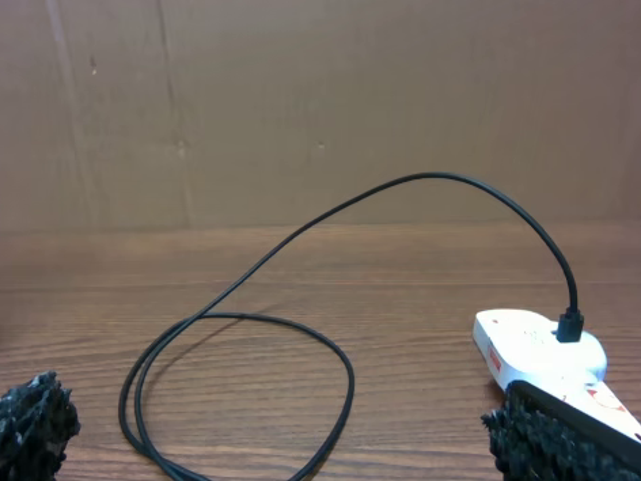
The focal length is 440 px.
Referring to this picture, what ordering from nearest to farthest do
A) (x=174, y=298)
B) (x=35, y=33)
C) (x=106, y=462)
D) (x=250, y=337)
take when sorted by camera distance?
(x=106, y=462), (x=250, y=337), (x=174, y=298), (x=35, y=33)

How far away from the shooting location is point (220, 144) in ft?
1.948

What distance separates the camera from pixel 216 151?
0.598 m

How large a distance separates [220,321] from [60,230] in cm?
37.3

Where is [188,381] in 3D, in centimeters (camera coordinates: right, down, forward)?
(-10.9, 11.6, 35.5)

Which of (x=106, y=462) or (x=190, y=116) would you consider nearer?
(x=106, y=462)

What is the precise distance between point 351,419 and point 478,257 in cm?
29.7

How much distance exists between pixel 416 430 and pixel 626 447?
0.873 ft

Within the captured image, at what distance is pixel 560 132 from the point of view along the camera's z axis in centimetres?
60.3

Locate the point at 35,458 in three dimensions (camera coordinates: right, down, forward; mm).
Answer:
(-53, 41, 78)

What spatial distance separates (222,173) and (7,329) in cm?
31.9

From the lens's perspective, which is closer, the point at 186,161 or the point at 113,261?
the point at 113,261

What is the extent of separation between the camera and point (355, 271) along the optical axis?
518 mm

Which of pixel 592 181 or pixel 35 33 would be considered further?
pixel 592 181

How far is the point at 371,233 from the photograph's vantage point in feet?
2.010

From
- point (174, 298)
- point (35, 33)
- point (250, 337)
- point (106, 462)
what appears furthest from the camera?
point (35, 33)

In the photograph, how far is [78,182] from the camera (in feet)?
1.997

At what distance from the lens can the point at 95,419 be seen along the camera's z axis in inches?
12.50

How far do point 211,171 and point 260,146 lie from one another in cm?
7.9

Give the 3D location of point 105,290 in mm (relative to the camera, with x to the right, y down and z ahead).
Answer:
(-245, 56, 484)

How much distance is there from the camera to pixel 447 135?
0.600 metres

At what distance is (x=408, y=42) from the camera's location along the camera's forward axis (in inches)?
21.71

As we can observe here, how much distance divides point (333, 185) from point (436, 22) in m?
0.238
